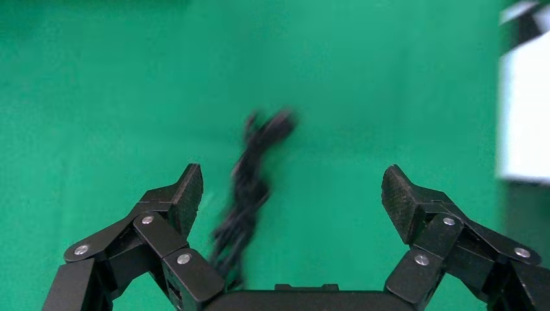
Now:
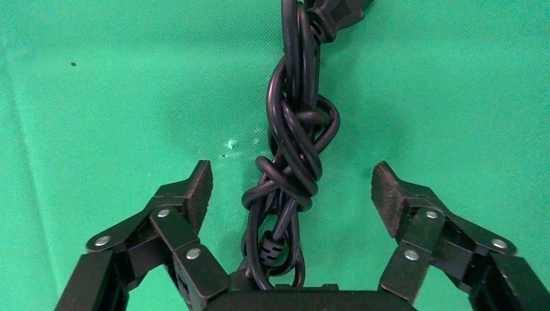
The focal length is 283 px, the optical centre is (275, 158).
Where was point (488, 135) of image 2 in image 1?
[373, 206]
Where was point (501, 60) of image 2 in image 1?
[377, 165]
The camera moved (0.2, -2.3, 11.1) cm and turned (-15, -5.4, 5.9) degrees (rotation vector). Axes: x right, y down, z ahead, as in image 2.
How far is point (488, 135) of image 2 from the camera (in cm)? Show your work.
Same point in image 1: (373, 206)
Lens distortion: small
Corrected for the turn = (373, 206) rotated by (15, 5.4, -5.9) degrees = (404, 120)
Shift in x = 404 - 488 = -84 px
Pixels from centre = 404 - 275 = 129 px
Depth = (focal length * move right - pixels from centre * move ahead) / shift = (283 * 0.2 - 129 * 11.1) / (-84) = (56.6 - 1431.9) / (-84) = -1375.3 / (-84) = 16.4 cm
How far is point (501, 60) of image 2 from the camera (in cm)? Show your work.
Same point in image 1: (377, 165)
Lens distortion: small
Corrected for the turn = (377, 165) rotated by (15, 5.4, -5.9) degrees = (409, 75)
Shift in x = 409 - 501 = -92 px
Pixels from centre = 409 - 275 = 134 px
Depth = (focal length * move right - pixels from centre * move ahead) / shift = (283 * 0.2 - 134 * 11.1) / (-92) = (56.6 - 1487.4) / (-92) = -1430.8 / (-92) = 15.6 cm
